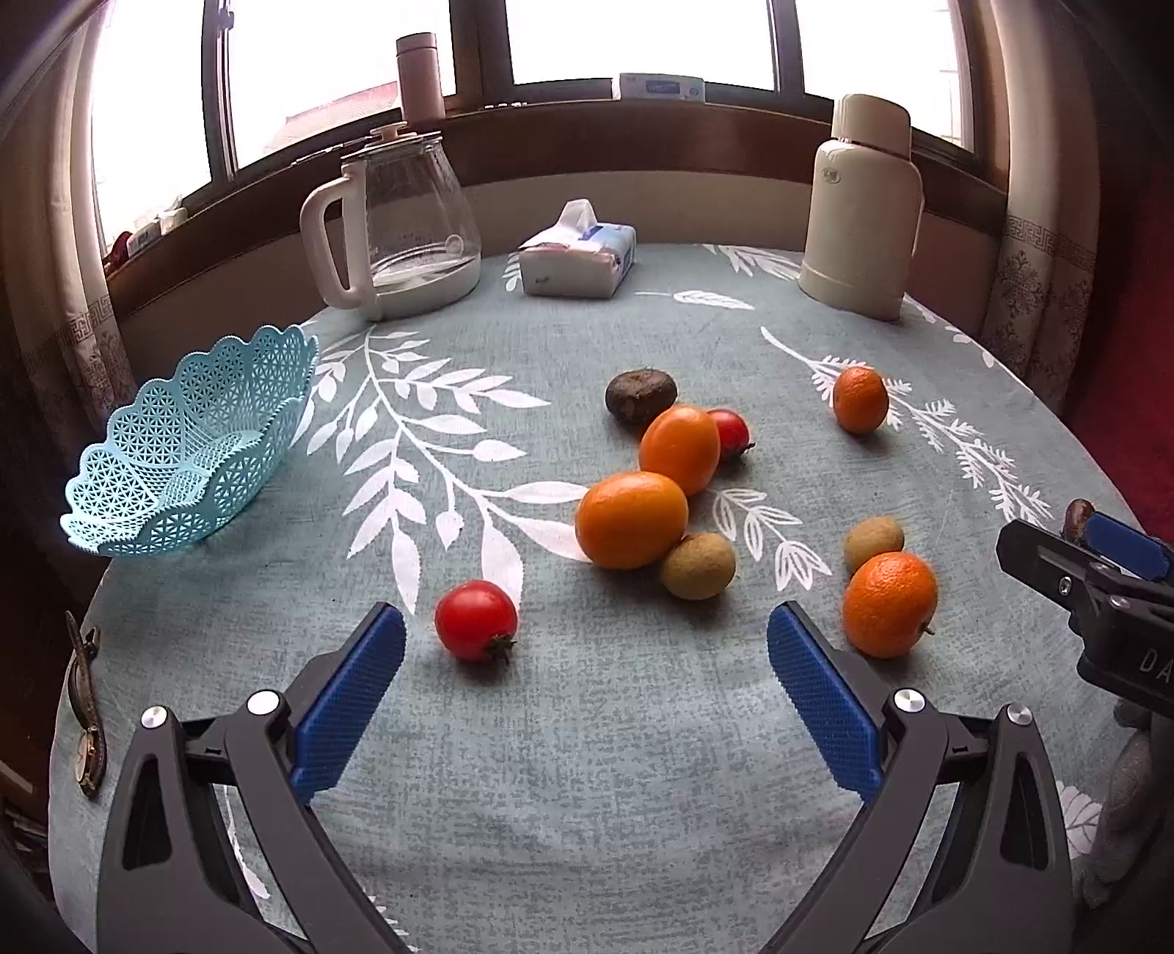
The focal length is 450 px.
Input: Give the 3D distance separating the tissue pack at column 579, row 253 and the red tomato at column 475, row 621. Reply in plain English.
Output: approx 35.1 cm
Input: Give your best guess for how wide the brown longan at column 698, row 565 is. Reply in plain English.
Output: Best guess: 2.9 cm.
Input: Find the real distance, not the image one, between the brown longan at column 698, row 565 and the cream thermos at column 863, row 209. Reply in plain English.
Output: Just about 40.9 cm.
